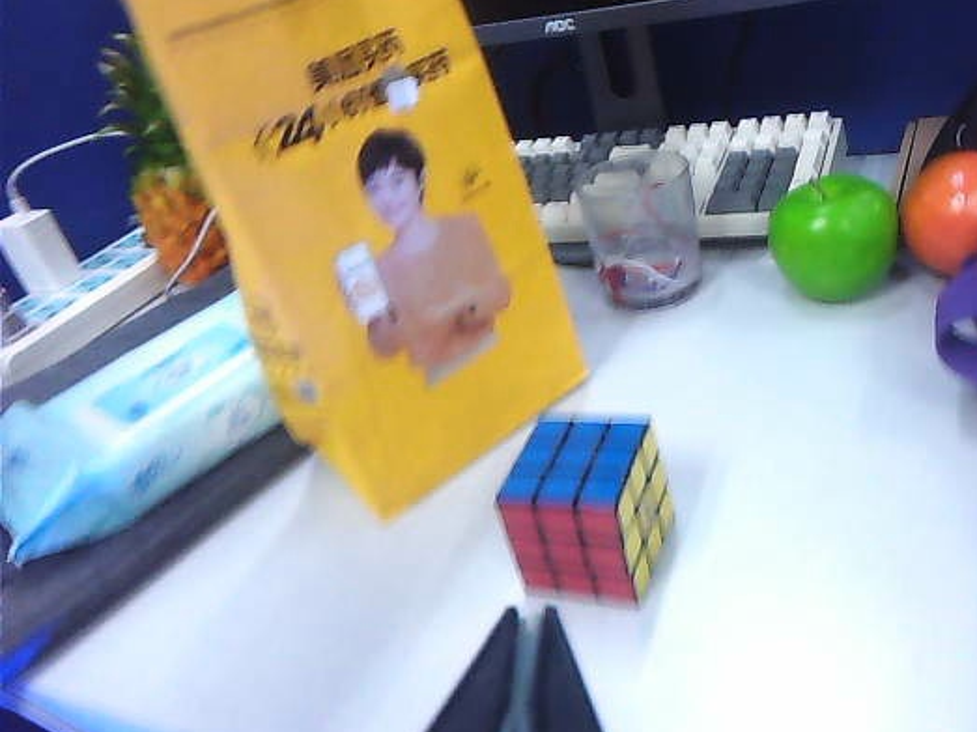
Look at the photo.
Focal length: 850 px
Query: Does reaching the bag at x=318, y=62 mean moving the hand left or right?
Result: Left.
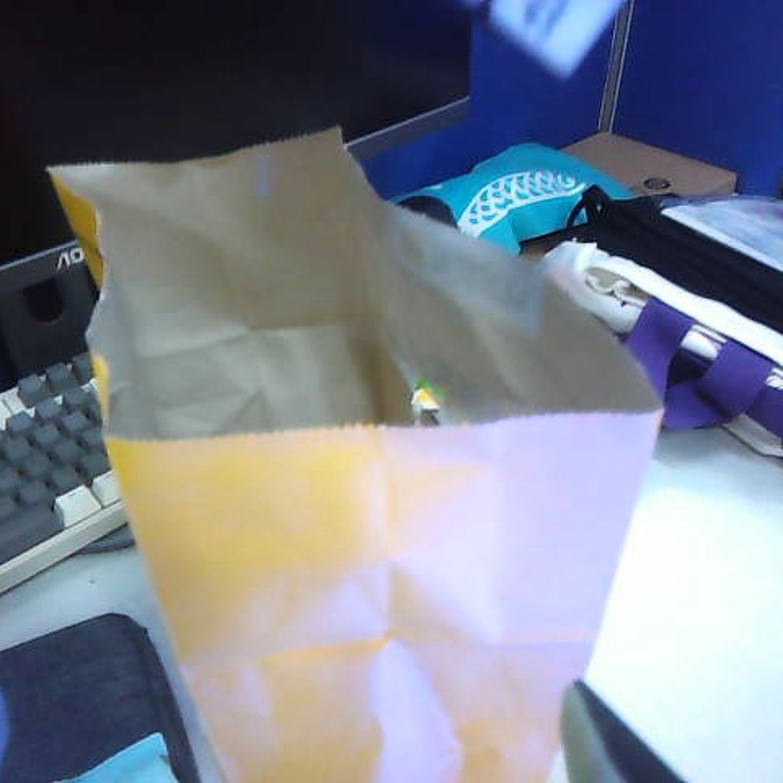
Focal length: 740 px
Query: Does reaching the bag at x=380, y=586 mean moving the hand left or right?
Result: Right.
